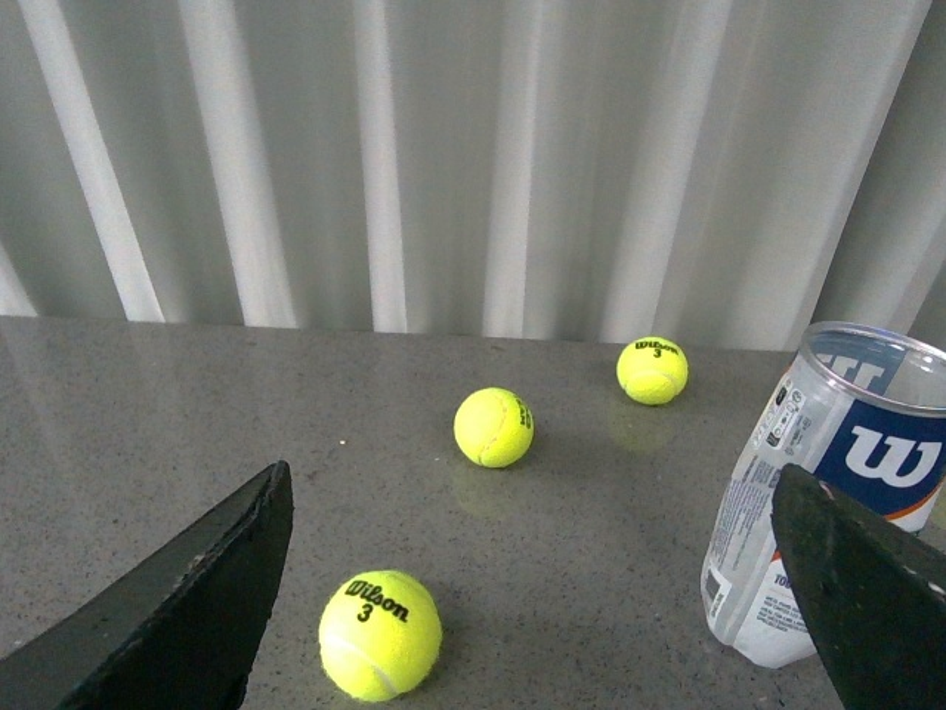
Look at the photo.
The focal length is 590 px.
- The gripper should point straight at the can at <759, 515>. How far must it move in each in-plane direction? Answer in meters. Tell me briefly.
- 0.150 m to the right and 0.166 m down.
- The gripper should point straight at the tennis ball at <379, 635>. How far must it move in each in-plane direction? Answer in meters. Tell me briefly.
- 0.057 m to the left and 0.207 m down.
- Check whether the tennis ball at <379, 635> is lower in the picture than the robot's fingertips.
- Yep.
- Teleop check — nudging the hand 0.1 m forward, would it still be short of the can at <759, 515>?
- Yep
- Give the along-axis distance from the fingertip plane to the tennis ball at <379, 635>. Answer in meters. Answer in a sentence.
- That'd be 0.118 m.
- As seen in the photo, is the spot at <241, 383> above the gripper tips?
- Yep.
